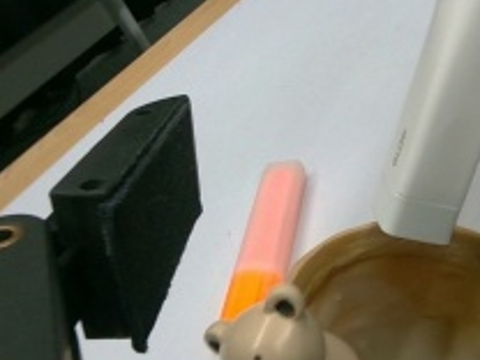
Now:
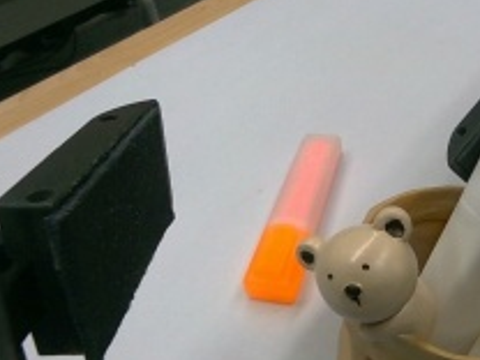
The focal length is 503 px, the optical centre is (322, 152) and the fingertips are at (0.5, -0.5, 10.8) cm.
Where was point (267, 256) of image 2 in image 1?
[235, 307]
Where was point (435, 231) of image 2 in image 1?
[375, 268]
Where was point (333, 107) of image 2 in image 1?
[295, 125]
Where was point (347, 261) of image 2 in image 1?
[243, 353]
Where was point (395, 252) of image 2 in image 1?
[290, 334]
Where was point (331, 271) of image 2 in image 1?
out of view
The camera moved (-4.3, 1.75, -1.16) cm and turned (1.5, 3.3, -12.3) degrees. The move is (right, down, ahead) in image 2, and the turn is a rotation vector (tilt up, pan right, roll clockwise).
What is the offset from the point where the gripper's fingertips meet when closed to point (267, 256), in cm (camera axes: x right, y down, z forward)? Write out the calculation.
Match in image 1: (235, 307)
Lens distortion: small
With the camera's turn undone = (235, 307) rotated by (-1.5, -3.3, 12.3) degrees = (171, 298)
Disparity in x = 171 - 267 = -96 px
Pixels from centre = 171 - 322 = -151 px
Depth = (focal length × move right - pixels from centre × move ahead) / disparity = (503 × (-4.3) - (-151) × (-1.16)) / (-96) = (-2162.9 - 175.16) / (-96) = -2338.06 / (-96) = 24.4 cm
Right of the camera = (x - centre x) × depth / focal length = (267 - 322) × 24.4 / 503 = -2.7 cm
Down from the camera = (y - centre y) × depth / focal length = (256 - 152) × 24.4 / 503 = 5.0 cm
From the fingertips = (right, down, depth) - fingertips = (-2.7, 5.0, 24.4) - (0.5, -0.5, 10.8) = (-3.2, 5.5, 13.6) cm
Is that point where the fingertips would close? no
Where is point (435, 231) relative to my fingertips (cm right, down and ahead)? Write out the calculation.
Match in image 1: (375, 268)
Lens distortion: small
With the camera's turn undone = (375, 268) rotated by (-1.5, -3.3, 12.3) degrees = (319, 287)
Disparity in x = 319 - 435 = -116 px
Pixels from centre = 319 - 322 = -3 px
Depth = (focal length × move right - pixels from centre × move ahead) / disparity = (503 × (-4.3) - (-3) × (-1.16)) / (-116) = (-2162.9 - 3.48) / (-116) = -2166.38 / (-116) = 18.7 cm
Right of the camera = (x - centre x) × depth / focal length = (435 - 322) × 18.7 / 503 = 4.2 cm
Down from the camera = (y - centre y) × depth / focal length = (231 - 152) × 18.7 / 503 = 2.9 cm
From the fingertips = (right, down, depth) - fingertips = (4.2, 2.9, 18.7) - (0.5, -0.5, 10.8) = (3.7, 3.4, 7.9) cm
Is that point where the fingertips would close? no
